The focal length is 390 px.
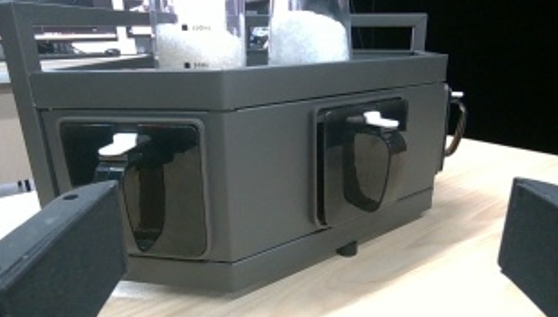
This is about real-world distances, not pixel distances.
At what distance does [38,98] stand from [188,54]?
0.284 feet

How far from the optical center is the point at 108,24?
0.286 metres

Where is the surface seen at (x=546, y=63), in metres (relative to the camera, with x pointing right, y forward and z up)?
(0.702, 1.021, 0.248)

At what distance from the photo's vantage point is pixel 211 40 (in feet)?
0.773

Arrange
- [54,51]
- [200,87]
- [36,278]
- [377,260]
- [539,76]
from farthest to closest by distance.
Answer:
[54,51] > [539,76] > [377,260] > [200,87] > [36,278]

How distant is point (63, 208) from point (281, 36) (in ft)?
0.765

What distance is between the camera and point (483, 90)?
3.870 ft

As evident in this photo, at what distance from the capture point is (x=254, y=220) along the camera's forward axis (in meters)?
0.233

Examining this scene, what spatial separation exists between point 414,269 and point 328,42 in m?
0.172

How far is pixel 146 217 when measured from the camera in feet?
0.728

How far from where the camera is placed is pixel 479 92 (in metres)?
1.191

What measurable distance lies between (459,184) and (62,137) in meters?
0.399

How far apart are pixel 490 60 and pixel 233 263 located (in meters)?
1.182

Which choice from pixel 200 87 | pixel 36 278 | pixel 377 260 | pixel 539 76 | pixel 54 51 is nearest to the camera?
pixel 36 278

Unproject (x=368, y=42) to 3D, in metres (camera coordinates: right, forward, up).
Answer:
(0.335, 1.475, 0.437)

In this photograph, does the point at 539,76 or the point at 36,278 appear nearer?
the point at 36,278

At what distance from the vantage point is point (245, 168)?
0.221 metres

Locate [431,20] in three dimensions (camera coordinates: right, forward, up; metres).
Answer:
(0.508, 1.305, 0.460)

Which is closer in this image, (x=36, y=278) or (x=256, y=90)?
(x=36, y=278)

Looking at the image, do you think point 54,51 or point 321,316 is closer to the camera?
point 321,316

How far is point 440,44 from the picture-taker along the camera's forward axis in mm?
1287

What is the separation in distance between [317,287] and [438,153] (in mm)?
166

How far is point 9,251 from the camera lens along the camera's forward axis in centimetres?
6.5
